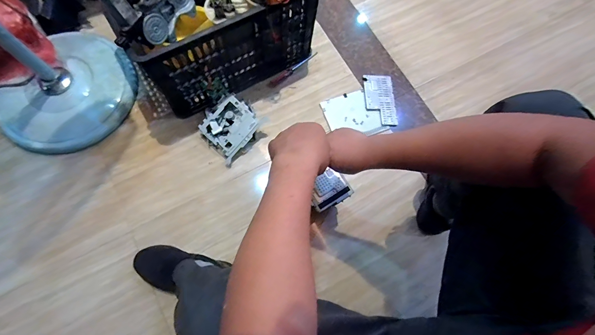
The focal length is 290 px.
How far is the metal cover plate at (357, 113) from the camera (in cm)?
92.8
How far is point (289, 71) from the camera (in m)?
0.946
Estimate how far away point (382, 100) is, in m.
0.944
